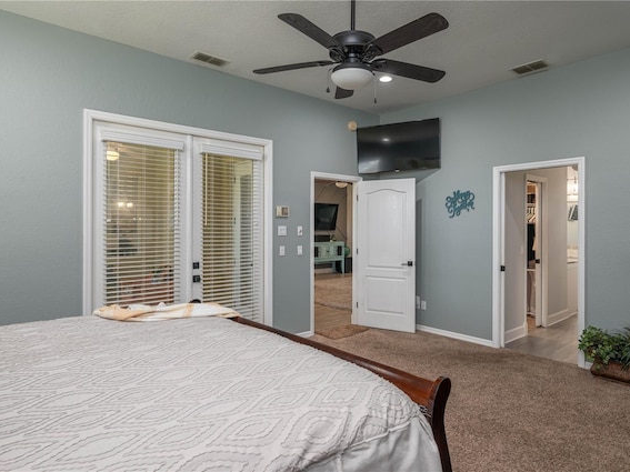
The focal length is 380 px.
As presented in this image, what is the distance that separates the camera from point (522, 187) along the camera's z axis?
4.88 meters

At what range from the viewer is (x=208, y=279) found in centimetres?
397

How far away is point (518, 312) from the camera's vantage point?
4899mm

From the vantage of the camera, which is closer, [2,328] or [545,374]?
[2,328]

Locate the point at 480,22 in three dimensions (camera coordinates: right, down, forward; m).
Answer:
(1.32, -1.70, 3.01)

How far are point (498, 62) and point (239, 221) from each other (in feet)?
10.3

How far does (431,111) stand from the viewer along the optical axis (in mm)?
4966

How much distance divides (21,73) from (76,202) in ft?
3.41

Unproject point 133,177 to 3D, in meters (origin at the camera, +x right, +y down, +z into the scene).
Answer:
(-1.67, -0.54, 3.50)

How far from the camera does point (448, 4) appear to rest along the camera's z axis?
277 cm

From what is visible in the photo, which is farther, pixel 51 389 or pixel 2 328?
pixel 2 328

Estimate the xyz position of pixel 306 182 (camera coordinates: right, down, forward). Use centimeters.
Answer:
(-11, -66, 468)

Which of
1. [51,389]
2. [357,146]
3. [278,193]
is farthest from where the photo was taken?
[357,146]

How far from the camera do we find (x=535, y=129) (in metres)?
4.07

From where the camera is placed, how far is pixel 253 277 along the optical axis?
4.29 metres

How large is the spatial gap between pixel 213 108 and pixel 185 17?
41.8 inches

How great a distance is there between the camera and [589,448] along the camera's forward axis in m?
2.28

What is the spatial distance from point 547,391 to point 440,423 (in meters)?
2.42

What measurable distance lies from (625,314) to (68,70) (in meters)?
5.31

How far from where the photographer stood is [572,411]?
2.76m

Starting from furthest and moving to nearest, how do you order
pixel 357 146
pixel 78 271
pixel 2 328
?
pixel 357 146 > pixel 78 271 > pixel 2 328

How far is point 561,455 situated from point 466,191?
10.1ft
